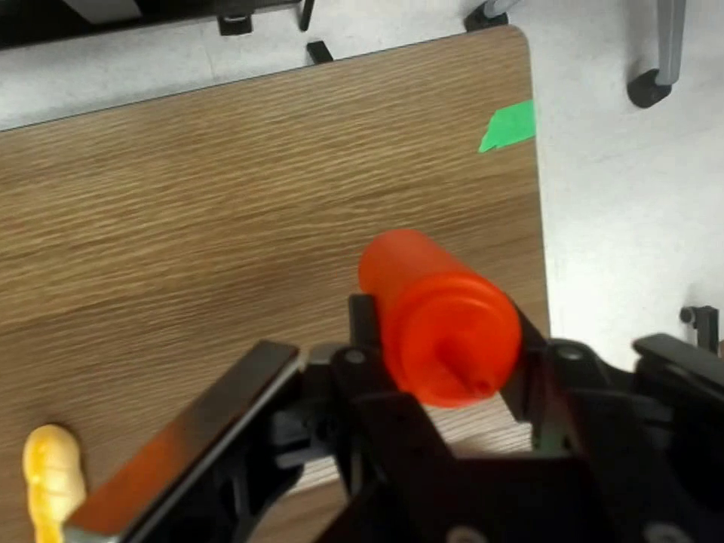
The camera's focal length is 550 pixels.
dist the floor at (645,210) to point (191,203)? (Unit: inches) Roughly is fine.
45 in.
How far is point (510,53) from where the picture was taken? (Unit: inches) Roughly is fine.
14 in.
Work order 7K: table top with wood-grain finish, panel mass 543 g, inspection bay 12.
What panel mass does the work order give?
The work order gives a panel mass of 543 g.
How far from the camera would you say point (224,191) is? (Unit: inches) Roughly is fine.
13 in.
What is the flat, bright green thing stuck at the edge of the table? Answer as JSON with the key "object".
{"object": "piece of tape"}
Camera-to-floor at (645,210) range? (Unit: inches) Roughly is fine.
48 in.
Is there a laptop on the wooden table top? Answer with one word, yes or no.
No
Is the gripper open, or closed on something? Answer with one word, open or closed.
Closed
